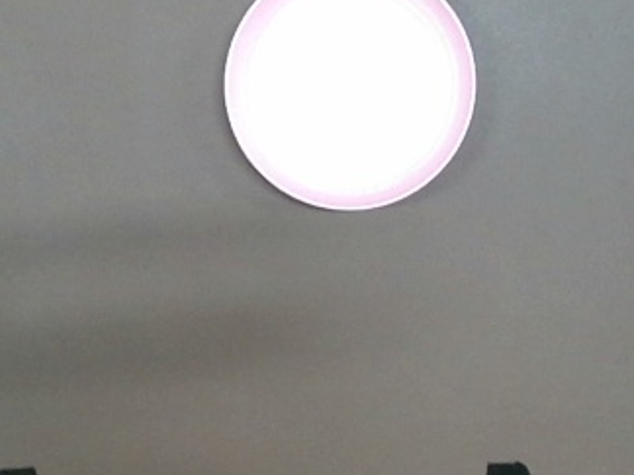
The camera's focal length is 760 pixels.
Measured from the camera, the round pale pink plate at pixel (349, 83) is 595mm away.
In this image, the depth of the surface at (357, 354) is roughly 642mm.
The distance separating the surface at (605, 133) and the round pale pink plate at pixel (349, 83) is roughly 211mm.
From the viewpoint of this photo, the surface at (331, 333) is 639mm away.
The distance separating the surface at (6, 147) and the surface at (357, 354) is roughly 338mm.
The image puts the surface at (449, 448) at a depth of 653mm.
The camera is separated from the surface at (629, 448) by 650mm.
